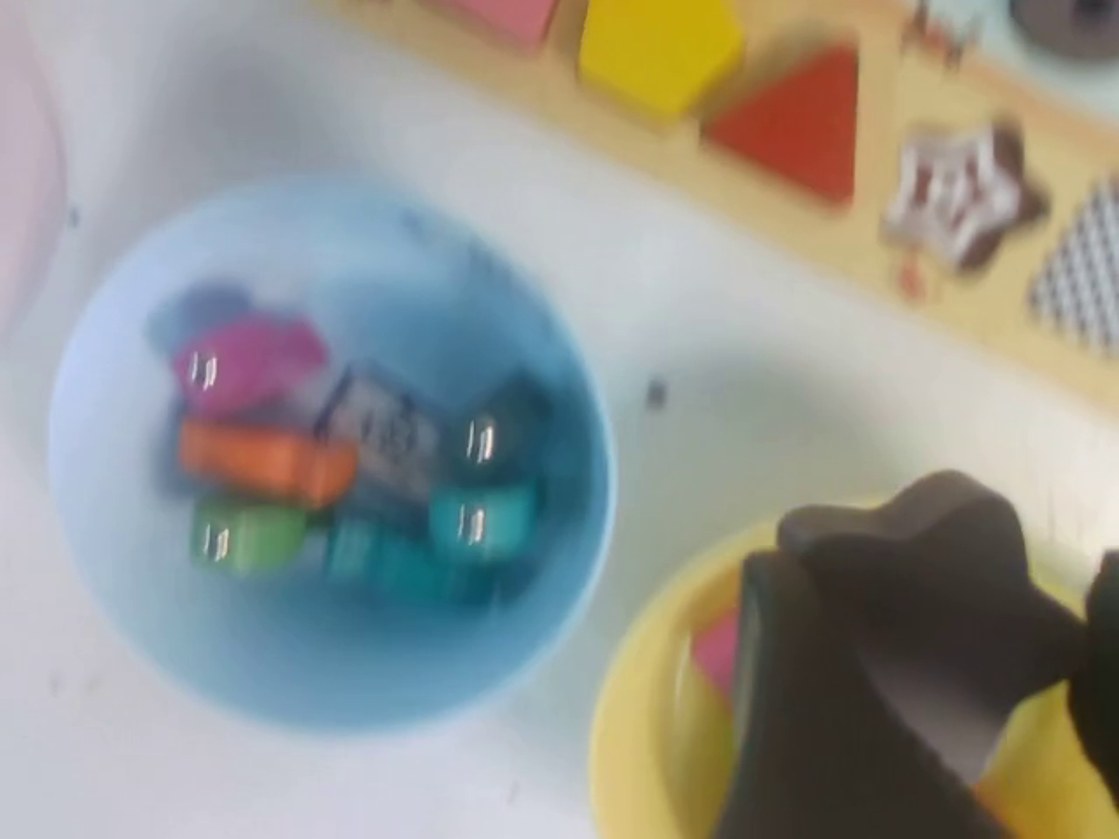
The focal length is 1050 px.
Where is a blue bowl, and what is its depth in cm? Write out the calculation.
Pixel: (125, 577)
Endpoints: (149, 234), (504, 678)
Span in pixels = √((504 − 149)² + (678 − 234)²) = 568 px
Physical span ≈ 11.8 cm
Depth = focal length × physical span / span in pixels = 1050 × 11.8 / 568 = 21.8 cm
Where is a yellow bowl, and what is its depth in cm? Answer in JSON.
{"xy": [637, 733], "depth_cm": 24.1}
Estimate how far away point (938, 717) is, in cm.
12.0
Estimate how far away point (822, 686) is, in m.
0.085
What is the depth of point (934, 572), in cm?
11.7
